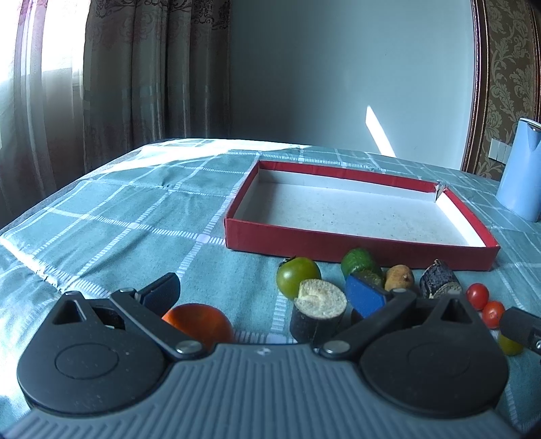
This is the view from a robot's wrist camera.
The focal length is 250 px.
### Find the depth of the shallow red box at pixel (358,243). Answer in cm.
20.7 cm

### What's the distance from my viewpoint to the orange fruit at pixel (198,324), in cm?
12.5 cm

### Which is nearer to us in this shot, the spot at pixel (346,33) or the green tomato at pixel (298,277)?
the green tomato at pixel (298,277)

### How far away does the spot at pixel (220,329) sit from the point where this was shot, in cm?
12.9 cm

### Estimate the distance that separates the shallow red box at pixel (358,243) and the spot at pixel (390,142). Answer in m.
1.029 m

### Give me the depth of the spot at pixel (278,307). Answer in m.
0.180 m

